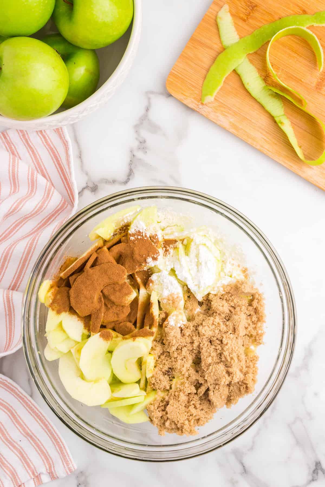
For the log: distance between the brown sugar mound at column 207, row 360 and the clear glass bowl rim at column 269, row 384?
About 91mm
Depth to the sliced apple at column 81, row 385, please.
About 533mm
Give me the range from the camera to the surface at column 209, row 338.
About 540mm
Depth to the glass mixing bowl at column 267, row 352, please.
About 591mm
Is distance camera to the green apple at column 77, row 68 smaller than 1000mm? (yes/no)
Yes
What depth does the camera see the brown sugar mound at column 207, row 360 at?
About 531mm
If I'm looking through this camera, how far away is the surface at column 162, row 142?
About 616mm
